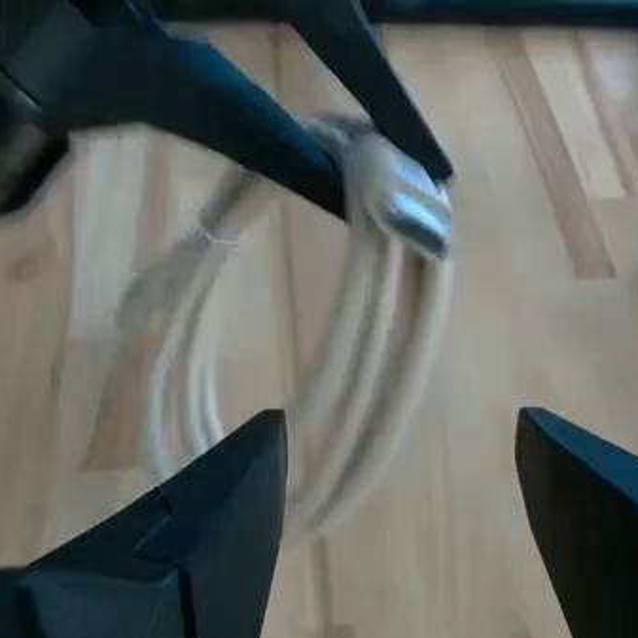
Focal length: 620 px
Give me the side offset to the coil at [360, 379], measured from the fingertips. Approximately 0.009 m to the left.
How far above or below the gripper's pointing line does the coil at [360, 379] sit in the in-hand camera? Roughly 0.004 m up.
